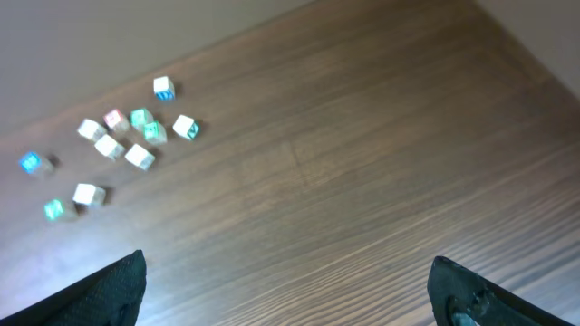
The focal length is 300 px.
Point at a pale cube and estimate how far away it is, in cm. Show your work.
Position in the image: (91, 130)
Edges: (81, 125), (102, 135)
Apparent size = √((102 − 81)² + (135 − 125)²) = 23 px
Real size ≈ 4.4 cm
Distance = focal length × real size / apparent size = 300 × 4.4 / 23 = 57.4 cm
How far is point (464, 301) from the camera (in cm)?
7.6
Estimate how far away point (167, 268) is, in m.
0.47
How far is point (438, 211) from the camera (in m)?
0.46
